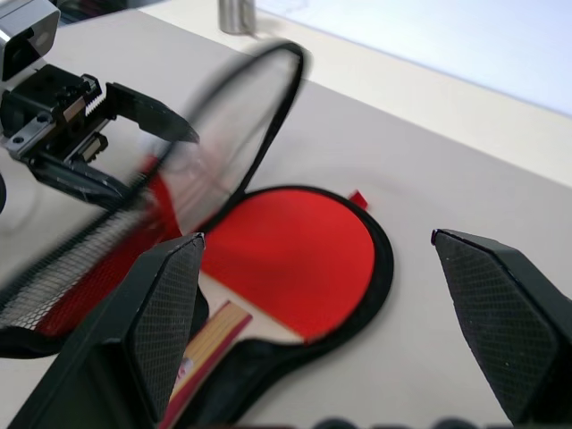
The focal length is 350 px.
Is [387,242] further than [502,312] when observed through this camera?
Yes

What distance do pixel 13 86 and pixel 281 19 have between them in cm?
71.8

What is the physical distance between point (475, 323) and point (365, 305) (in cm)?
20.8

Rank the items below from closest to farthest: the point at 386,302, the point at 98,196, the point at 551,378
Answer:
the point at 551,378 → the point at 98,196 → the point at 386,302

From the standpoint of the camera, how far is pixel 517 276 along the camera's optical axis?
71 millimetres

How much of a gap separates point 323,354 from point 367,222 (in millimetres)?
138

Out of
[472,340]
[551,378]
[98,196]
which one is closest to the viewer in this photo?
[551,378]

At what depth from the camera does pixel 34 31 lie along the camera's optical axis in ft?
0.67

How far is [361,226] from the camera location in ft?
1.13

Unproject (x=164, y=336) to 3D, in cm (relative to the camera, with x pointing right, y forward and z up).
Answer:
(-2.4, 7.4, -2.6)

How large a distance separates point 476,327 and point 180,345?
7.0cm

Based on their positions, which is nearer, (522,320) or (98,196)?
(522,320)

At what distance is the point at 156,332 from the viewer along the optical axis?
7.0cm

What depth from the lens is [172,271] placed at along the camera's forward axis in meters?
0.08

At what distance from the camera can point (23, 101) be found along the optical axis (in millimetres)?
207

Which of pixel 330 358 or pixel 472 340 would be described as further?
pixel 330 358

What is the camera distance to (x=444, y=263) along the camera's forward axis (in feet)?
0.33

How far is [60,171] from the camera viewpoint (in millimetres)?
213

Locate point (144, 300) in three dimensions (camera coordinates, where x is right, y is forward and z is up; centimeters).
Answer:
(-2.5, 6.6, -1.6)

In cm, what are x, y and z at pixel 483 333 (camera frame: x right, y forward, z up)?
(4.7, 8.0, -2.8)

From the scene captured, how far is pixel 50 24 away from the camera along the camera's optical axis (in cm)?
21.3

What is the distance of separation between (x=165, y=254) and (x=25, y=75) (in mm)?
209

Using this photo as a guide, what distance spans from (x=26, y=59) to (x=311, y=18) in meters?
0.72
